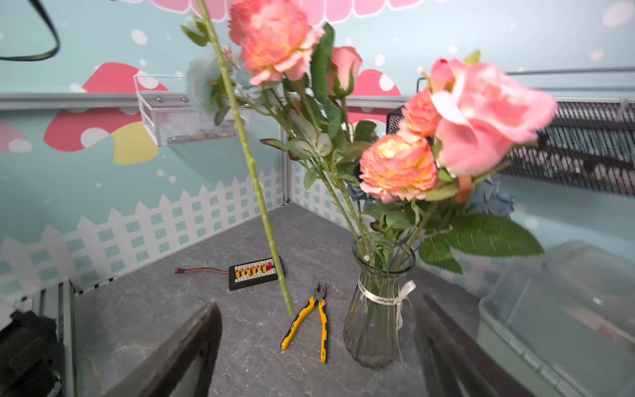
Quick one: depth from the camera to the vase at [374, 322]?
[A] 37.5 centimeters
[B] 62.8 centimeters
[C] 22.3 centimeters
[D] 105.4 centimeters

[A]

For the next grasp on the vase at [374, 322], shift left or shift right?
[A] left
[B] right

[B]

